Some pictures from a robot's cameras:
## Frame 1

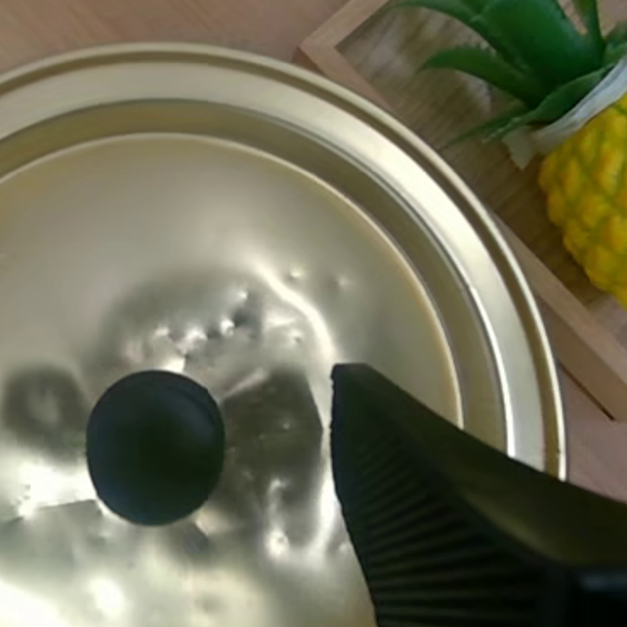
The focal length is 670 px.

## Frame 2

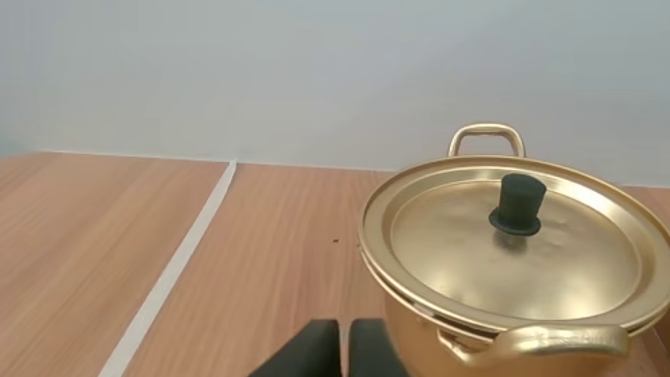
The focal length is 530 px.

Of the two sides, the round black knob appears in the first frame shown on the left.
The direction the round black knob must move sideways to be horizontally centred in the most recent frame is left.
